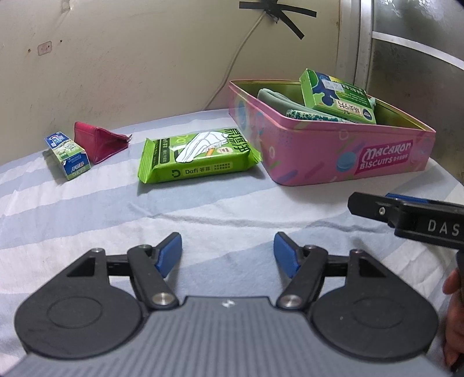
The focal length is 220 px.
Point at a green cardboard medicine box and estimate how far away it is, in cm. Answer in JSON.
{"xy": [326, 93], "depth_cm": 28.1}
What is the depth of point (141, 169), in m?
0.228
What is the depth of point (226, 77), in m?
0.450
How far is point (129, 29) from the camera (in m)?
0.307
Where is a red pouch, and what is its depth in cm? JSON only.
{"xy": [100, 143], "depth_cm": 28.3}
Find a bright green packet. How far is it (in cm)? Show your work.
Position in the image: (218, 151)
Endpoints: (140, 162), (253, 147)
Size in the image = √((253 − 140)² + (162 − 147)²) = 114 px
True size ≈ 13.2 cm
Depth = focal length × true size ÷ size in the image = 220 × 13.2 ÷ 114 = 25.5 cm
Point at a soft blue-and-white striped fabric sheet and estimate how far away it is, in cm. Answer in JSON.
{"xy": [228, 219], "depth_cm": 19.2}
